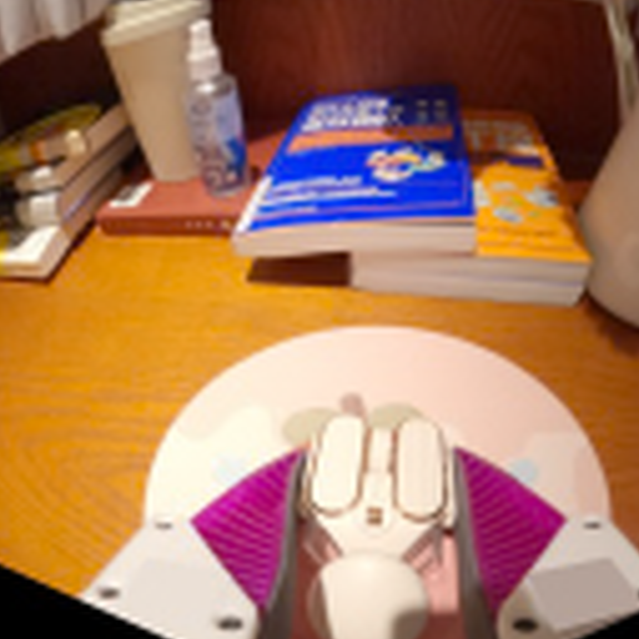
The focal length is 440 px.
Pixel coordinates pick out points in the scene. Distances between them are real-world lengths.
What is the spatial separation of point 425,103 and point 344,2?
12.6cm

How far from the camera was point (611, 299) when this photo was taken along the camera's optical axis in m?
0.244

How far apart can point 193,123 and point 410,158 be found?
0.165m

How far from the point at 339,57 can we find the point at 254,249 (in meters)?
0.235

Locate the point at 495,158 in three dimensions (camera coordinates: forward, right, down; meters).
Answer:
(0.322, 0.142, -0.131)

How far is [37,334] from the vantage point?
0.309 m

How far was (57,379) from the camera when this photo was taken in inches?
10.90

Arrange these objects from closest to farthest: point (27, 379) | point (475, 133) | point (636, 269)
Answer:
point (636, 269), point (27, 379), point (475, 133)

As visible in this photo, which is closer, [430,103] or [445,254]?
[445,254]

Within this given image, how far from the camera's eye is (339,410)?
9.39 inches

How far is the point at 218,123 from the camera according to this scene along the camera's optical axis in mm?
299

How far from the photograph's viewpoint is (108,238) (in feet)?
1.249

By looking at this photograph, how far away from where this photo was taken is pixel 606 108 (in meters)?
0.346

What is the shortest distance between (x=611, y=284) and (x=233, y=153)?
290 millimetres

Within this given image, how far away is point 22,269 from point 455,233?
378mm

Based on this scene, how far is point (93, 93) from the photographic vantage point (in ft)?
1.392

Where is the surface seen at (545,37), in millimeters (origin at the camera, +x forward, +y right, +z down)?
(312, 208, -266)

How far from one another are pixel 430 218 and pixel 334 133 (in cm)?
14.7

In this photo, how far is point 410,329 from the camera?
0.270 m

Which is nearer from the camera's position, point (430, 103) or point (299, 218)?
point (299, 218)

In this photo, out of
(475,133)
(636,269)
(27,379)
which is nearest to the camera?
(636,269)

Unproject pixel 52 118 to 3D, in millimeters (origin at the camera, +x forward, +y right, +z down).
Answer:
(395, -316, -218)
